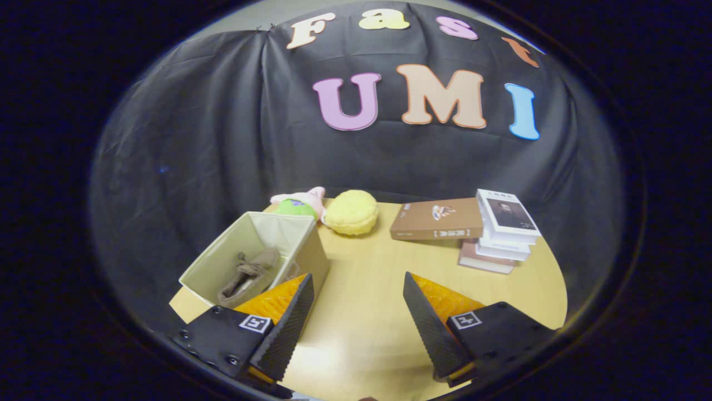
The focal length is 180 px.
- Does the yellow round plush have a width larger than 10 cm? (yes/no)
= Yes.
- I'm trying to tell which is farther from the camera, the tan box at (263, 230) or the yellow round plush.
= yellow round plush
